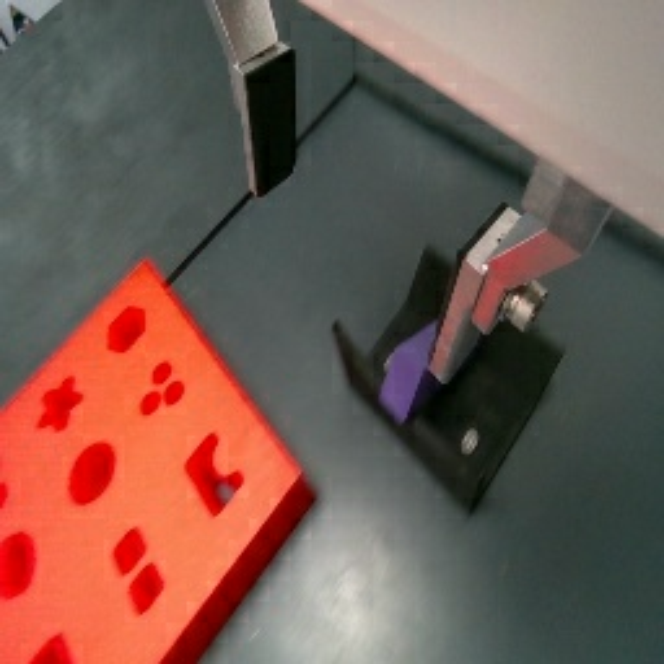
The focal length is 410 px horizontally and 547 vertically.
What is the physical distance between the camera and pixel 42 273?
1.265 feet

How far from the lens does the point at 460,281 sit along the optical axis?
0.11 m

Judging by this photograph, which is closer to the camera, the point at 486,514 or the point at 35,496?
the point at 486,514

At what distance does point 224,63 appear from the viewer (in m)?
0.43

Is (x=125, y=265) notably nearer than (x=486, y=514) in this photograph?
No

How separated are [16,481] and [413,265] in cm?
35.9

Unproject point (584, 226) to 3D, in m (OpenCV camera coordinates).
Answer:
(0.055, -0.017, 0.085)

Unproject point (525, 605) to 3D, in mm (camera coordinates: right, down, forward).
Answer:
(130, 131, 259)

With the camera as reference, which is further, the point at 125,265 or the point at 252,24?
the point at 125,265

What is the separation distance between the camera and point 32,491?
313 millimetres

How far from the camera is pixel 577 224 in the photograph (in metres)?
0.09

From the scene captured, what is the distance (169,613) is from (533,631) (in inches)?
9.06

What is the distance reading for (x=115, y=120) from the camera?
1.300ft

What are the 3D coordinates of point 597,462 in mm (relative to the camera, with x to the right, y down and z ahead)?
(192, 67, 281)

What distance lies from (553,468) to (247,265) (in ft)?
1.00

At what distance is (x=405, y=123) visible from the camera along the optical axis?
17.70 inches

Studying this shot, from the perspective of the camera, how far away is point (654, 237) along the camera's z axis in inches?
12.76

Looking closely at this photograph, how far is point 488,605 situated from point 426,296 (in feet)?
0.58

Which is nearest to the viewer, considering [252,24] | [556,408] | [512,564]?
[252,24]

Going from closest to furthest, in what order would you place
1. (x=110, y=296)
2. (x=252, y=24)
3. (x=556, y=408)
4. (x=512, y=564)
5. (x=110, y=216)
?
1. (x=252, y=24)
2. (x=512, y=564)
3. (x=556, y=408)
4. (x=110, y=296)
5. (x=110, y=216)

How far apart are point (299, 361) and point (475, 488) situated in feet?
0.57

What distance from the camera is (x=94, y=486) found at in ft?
1.07

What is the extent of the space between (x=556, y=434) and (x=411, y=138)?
26.9cm
